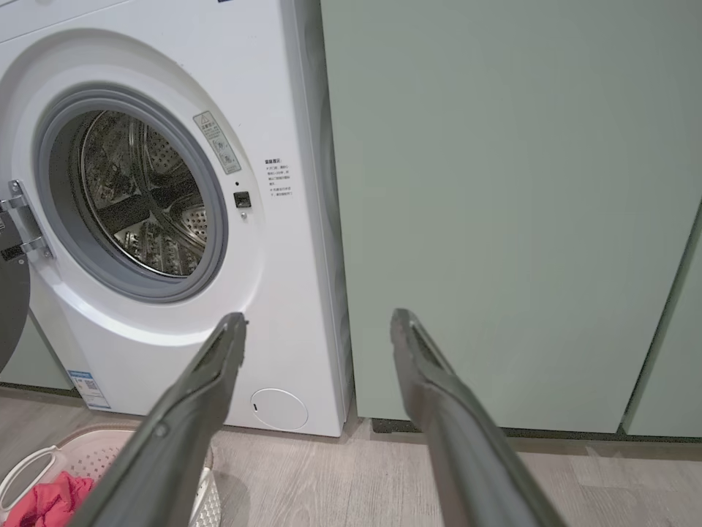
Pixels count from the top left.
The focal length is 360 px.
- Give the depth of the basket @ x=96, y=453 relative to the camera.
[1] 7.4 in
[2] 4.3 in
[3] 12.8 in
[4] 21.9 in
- 4
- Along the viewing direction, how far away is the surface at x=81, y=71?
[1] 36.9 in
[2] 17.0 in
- 2
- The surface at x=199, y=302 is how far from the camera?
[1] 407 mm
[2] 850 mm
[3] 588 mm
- 3
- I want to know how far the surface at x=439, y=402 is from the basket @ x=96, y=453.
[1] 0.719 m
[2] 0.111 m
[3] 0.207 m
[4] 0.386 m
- 1
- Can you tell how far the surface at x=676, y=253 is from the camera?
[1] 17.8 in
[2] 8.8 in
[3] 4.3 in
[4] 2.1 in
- 1
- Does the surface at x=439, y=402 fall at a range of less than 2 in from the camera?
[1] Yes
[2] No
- 2
